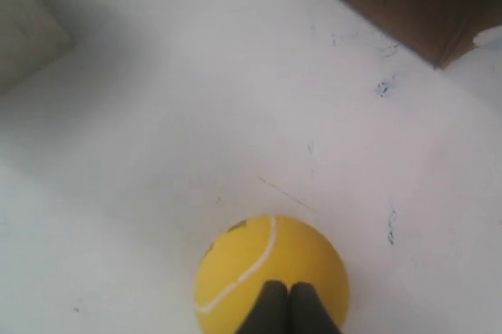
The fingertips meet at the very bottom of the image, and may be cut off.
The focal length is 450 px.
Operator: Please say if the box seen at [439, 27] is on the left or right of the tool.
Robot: right
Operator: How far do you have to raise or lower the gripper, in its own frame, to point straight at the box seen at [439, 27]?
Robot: up: 7.3 cm
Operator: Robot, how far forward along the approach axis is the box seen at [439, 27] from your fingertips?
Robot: 11.7 cm
